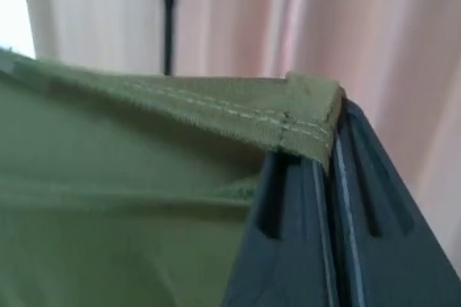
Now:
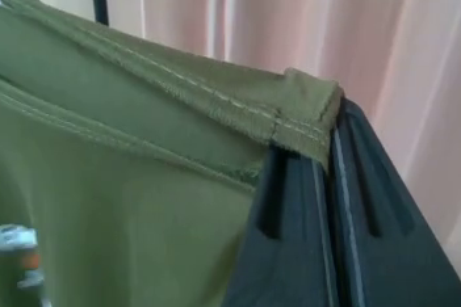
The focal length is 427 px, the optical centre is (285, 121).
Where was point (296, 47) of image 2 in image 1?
[353, 78]
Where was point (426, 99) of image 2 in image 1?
out of view
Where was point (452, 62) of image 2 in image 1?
out of view
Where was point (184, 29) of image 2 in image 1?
[244, 52]
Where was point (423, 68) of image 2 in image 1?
out of view
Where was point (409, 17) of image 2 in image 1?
out of view
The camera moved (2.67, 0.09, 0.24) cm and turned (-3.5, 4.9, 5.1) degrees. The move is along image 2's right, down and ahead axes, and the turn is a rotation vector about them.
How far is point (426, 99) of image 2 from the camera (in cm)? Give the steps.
In image 1: out of view, so can't triangulate
Depth ≈ 64.4 cm
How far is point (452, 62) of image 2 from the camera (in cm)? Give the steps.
In image 1: out of view, so can't triangulate
Depth ≈ 59.2 cm
